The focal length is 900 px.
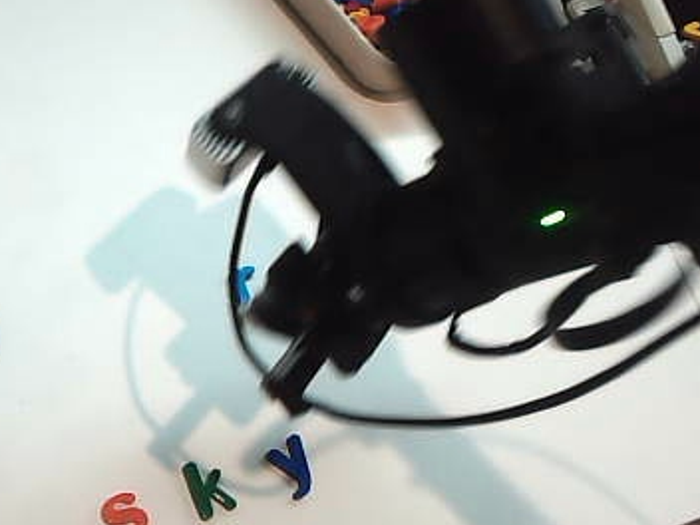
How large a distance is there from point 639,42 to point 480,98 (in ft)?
1.69

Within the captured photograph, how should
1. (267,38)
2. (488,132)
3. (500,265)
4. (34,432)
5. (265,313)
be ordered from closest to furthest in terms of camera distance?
(488,132)
(500,265)
(265,313)
(34,432)
(267,38)

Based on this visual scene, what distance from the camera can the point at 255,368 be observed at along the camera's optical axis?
521 mm

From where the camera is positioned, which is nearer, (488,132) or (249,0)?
(488,132)

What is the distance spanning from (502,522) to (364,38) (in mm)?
325

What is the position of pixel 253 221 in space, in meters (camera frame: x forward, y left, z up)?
(0.570, 0.061, 0.026)

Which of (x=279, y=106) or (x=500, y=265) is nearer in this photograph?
(x=500, y=265)

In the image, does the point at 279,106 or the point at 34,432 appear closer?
the point at 279,106

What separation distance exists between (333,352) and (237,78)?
0.31 m

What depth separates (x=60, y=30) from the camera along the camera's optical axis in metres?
0.57

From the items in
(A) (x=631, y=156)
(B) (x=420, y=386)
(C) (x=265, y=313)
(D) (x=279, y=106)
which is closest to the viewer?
(A) (x=631, y=156)

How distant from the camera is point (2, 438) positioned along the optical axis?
454mm

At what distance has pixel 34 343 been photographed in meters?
0.48

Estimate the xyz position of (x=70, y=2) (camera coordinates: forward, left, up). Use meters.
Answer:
(0.588, 0.182, 0.169)

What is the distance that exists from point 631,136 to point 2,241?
359 millimetres

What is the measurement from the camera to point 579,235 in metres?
0.30

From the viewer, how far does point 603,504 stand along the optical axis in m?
0.58

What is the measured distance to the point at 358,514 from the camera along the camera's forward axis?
0.51 meters

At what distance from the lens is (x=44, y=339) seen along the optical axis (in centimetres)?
48.5

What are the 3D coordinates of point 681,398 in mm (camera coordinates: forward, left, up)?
(649, -236, -97)

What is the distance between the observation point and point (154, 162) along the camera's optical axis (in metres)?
0.56

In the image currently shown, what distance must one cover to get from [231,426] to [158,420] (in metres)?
0.04

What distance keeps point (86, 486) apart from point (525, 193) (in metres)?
0.28
